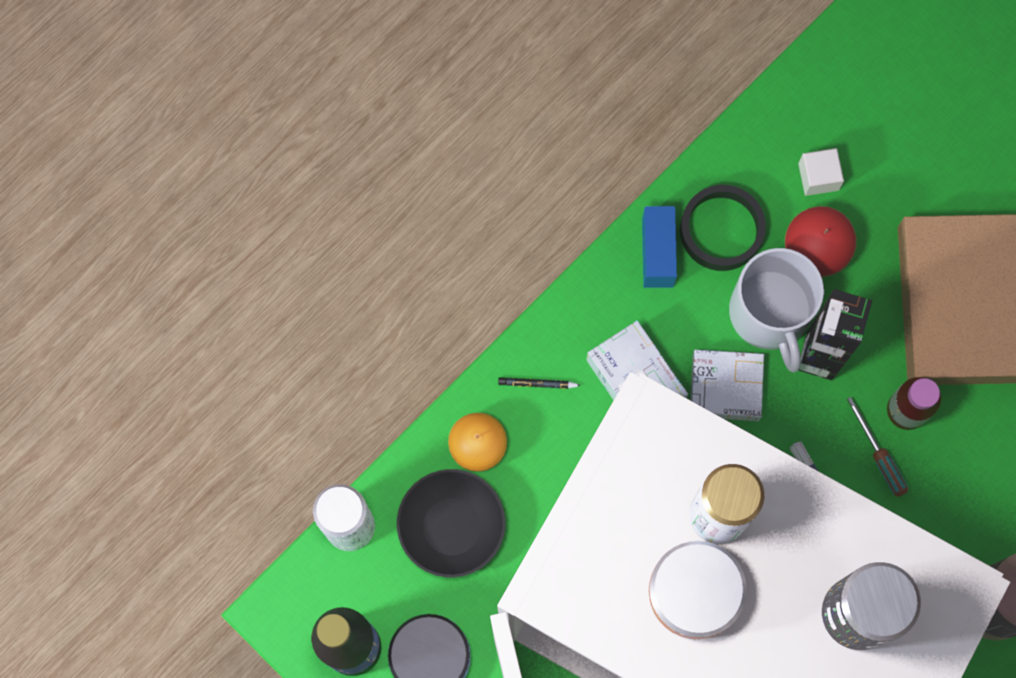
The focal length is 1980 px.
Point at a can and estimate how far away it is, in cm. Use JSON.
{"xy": [697, 590], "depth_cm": 173.4}
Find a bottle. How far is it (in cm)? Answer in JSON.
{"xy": [914, 403], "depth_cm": 204.1}
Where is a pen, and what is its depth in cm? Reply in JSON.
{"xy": [536, 383], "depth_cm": 212.9}
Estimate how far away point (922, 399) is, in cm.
203.7
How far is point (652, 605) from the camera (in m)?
1.745
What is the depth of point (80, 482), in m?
2.895
